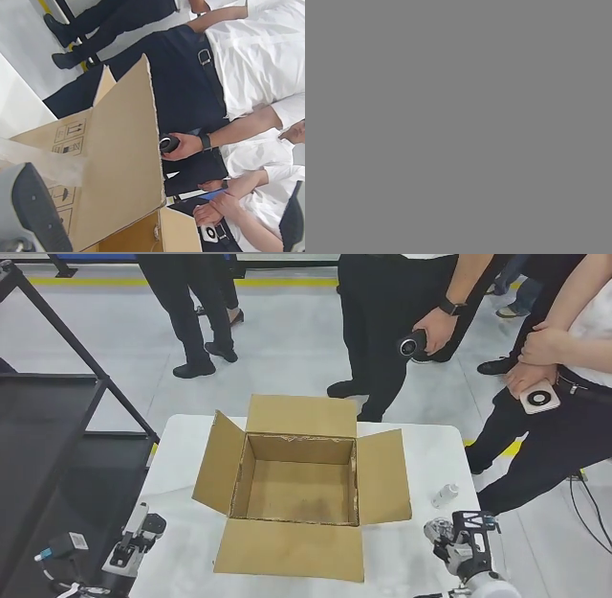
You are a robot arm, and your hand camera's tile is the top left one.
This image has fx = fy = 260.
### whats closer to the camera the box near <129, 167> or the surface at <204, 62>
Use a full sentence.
Between the box near <129, 167> and the surface at <204, 62>, the one more in the foreground is the box near <129, 167>.

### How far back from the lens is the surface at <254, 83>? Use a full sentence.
As far as I can tell, the surface at <254, 83> is 37.8 in from the camera.

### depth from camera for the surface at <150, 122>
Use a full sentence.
The z-distance from the camera to the surface at <150, 122> is 10.3 in.

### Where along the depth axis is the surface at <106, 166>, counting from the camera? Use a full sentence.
The z-distance from the camera to the surface at <106, 166> is 11.0 in.

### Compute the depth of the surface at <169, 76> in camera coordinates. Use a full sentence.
The range from the camera to the surface at <169, 76> is 39.4 in.

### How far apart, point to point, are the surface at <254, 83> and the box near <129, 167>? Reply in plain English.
Straight-line distance, the surface at <254, 83> to the box near <129, 167>: 32.9 in.

